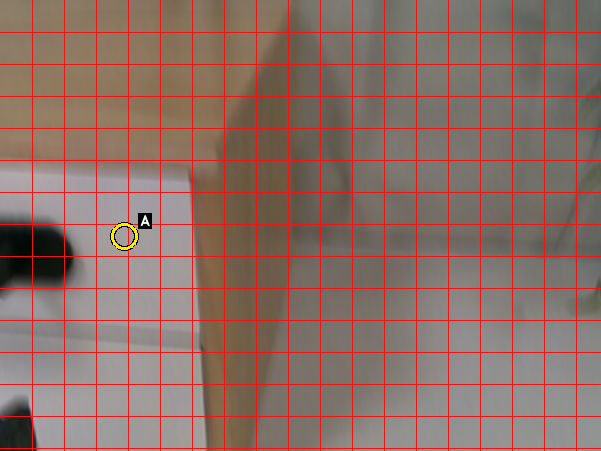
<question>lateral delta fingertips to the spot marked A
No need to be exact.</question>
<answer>left by 7 cm</answer>
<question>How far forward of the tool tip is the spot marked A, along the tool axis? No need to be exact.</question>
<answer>19 cm</answer>
